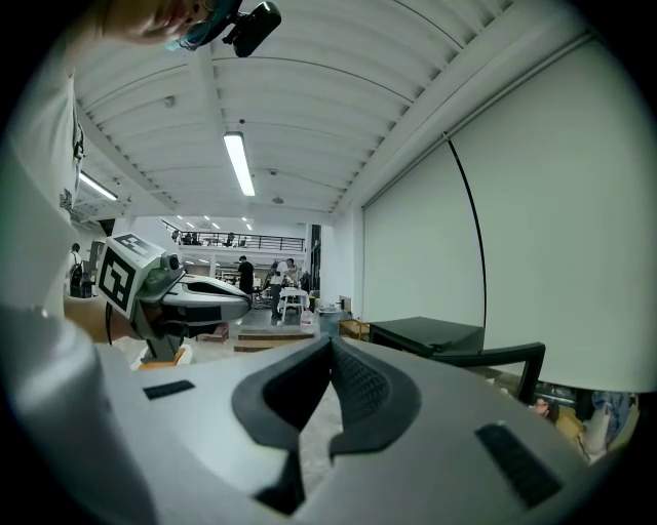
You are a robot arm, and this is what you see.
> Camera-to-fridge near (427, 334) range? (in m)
0.50
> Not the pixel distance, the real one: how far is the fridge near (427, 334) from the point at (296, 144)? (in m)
2.34
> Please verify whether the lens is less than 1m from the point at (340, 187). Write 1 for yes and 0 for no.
0
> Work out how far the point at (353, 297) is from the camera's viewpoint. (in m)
2.55
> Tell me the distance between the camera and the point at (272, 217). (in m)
3.48
